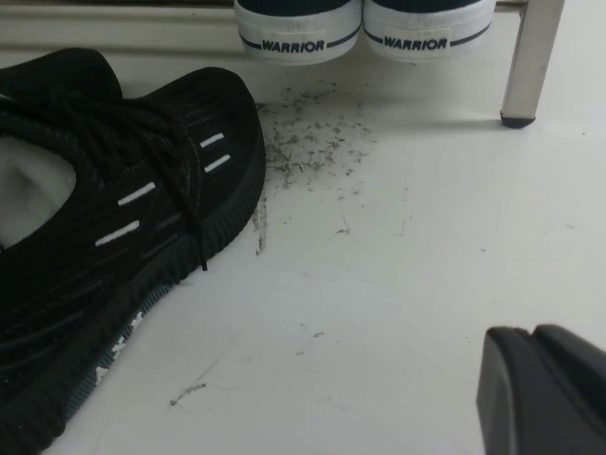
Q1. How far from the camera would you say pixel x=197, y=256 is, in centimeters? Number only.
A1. 29.3

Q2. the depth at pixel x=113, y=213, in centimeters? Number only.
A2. 23.6

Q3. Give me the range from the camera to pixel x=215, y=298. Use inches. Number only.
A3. 11.4

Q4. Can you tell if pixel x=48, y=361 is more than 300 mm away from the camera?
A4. No.

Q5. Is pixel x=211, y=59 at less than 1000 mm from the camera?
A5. Yes.

